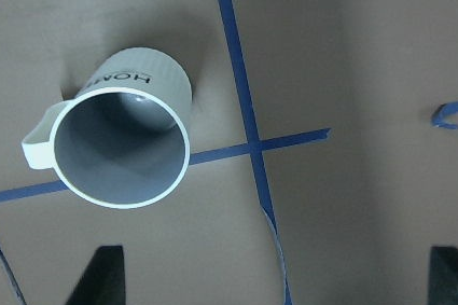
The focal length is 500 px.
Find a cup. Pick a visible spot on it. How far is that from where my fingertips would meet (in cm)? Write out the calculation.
Where the fingertips would meet: pixel (273, 258), depth ≈ 16.0 cm
Cup: pixel (120, 158), depth ≈ 36.1 cm
Ahead = object depth − fingertip depth = 36.1 − 16.0 = 20.1 cm
Right of the fingertips ≈ -9.5 cm
Down from the fingertips ≈ 0.0 cm
Straight-line distance = √(ahead² + right² + down²) = √(20.1² + (-9.5)² + 0.0²) = 22.2 cm
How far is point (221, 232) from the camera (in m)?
0.441
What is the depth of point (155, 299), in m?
0.464
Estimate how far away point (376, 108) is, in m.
0.405
